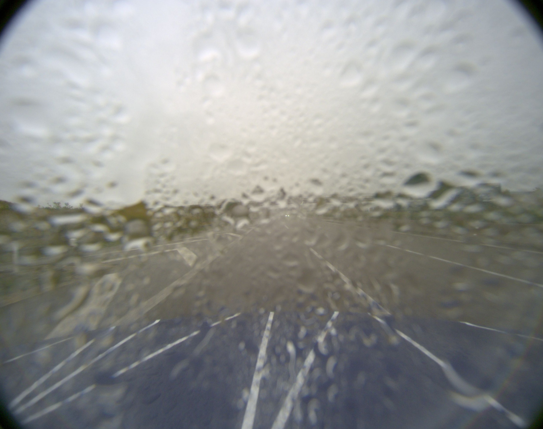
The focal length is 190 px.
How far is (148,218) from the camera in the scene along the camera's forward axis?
49596mm

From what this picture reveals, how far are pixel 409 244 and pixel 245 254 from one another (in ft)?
25.1

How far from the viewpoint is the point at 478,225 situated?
369 inches

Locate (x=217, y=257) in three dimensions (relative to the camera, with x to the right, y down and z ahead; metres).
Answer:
(-2.30, 1.68, 7.90)

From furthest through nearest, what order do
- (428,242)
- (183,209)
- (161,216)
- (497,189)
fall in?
(183,209) → (161,216) → (497,189) → (428,242)

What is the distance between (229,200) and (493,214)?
243 feet

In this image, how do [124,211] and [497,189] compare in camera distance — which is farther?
[124,211]

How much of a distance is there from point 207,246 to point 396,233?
41.6 ft

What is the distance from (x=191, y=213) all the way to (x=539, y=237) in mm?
68178

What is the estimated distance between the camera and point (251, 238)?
13233 mm

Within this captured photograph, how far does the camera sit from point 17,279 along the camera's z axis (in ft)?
20.2

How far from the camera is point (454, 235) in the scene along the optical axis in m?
10.4

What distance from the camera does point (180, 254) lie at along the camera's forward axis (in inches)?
350

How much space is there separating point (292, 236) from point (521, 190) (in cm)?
2315

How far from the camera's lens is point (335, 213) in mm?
33480

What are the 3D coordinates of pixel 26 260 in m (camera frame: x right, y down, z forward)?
(-16.54, 2.97, 12.82)

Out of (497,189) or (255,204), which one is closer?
(497,189)

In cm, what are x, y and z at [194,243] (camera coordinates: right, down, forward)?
(-510, 175, 1243)

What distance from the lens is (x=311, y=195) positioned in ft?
231

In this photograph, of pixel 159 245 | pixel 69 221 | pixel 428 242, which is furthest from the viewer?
pixel 69 221

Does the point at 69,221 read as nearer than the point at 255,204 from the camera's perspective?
Yes

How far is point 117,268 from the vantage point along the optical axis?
6.78m

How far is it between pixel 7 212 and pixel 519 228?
7449 centimetres
